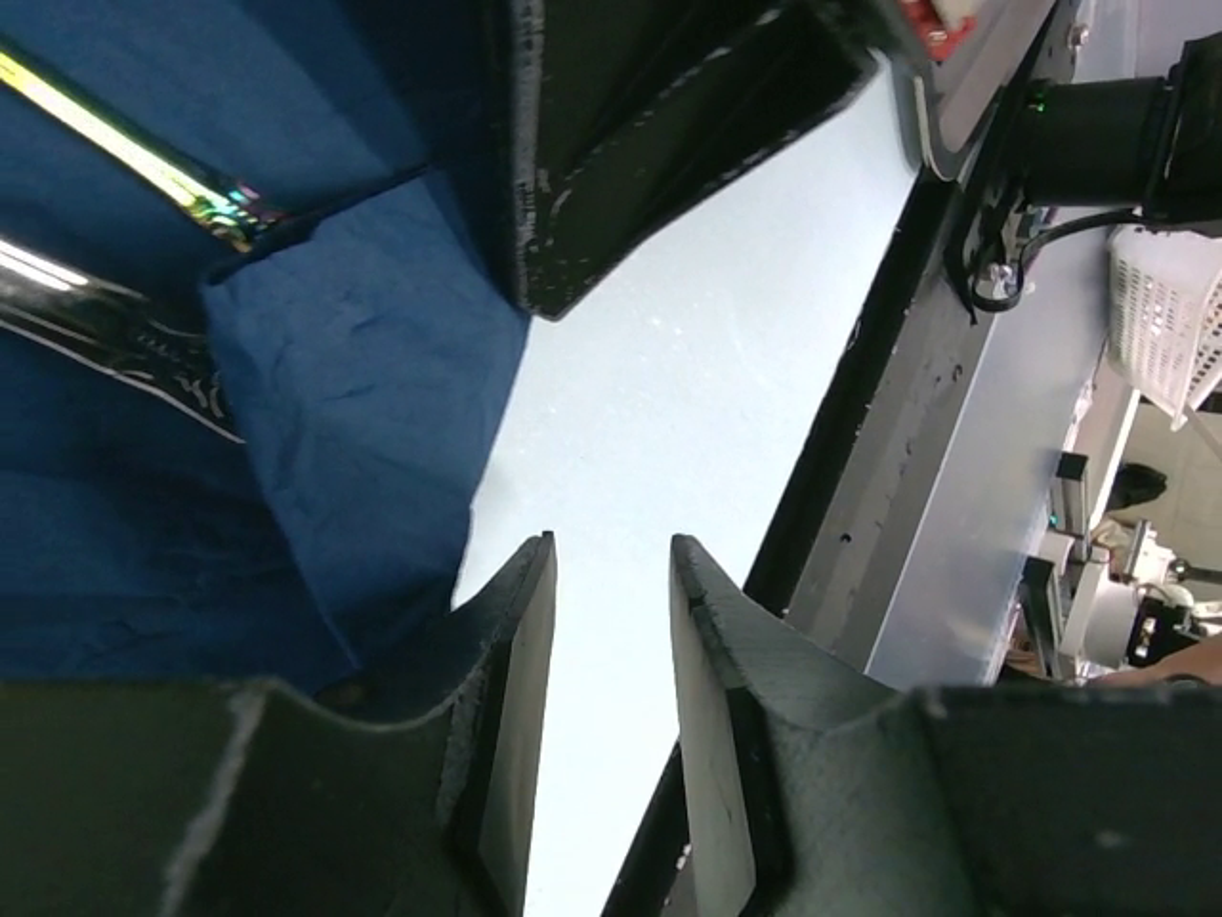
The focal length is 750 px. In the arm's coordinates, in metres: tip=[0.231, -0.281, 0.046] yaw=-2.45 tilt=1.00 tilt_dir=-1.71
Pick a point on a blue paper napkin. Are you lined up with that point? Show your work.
Blue paper napkin: at (344, 404)
Spot straight below the gripper: (480, 510)
Offset right in the picture ≈ -0.037 m
Offset up in the picture ≈ 0.032 m
Picture right, in the arm's axes = (cos(yaw), sin(yaw)) = (cos(-2.45), sin(-2.45)) = (-0.770, -0.638)
Picture up, in the arm's axes = (-sin(yaw), cos(yaw)) = (0.638, -0.770)
Move = offset right × picture right + offset up × picture up = -0.037 × (-0.770, -0.638) + 0.032 × (0.638, -0.770) = (0.049, -0.001) m
New position = tip + move = (0.231, -0.281) + (0.049, -0.001) = (0.280, -0.282) m
Length of the move = √(0.049² + (-0.001)²) = 0.049 m
Lined up (within 0.02 m)? 0.049 ≥ 0.02, so no
